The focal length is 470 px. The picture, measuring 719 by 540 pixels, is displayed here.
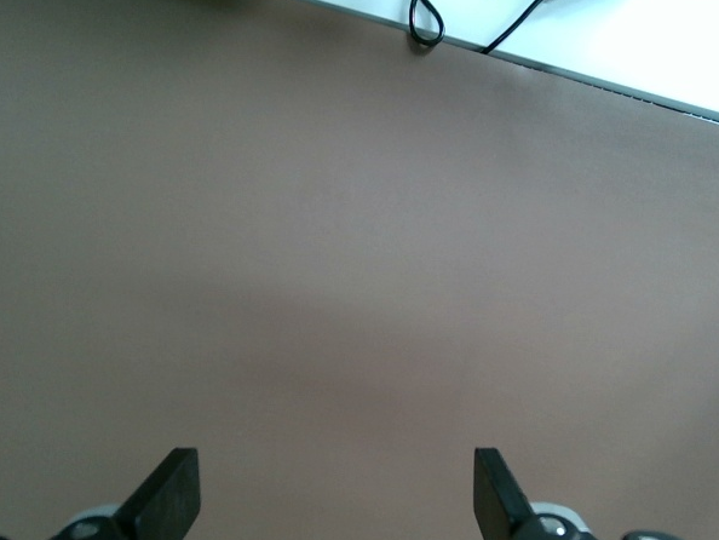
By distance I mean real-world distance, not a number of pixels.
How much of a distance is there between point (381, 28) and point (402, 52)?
0.037 metres

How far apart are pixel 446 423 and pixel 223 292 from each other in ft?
0.996

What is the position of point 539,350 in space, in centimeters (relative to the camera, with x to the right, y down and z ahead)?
(21.3, 9.6, 55.0)

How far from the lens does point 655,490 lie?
1.817 ft

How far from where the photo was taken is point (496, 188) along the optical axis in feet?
1.805

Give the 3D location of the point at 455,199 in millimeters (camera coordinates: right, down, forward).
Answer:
(113, -83, 549)

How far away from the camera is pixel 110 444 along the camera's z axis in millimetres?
549

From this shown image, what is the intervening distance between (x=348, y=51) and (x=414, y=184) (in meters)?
0.174

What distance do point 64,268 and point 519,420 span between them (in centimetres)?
56.4

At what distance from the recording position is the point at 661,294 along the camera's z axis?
55.2 cm

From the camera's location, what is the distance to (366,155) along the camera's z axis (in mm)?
549

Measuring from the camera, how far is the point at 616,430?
0.552 metres

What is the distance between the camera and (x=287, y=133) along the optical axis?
548 mm

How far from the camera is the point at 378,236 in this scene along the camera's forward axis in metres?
0.548

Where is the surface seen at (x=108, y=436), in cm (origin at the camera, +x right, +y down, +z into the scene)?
(-29.6, 19.6, 54.8)

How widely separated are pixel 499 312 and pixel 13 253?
570 mm

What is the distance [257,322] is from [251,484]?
0.636 ft

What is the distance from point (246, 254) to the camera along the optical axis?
546 mm
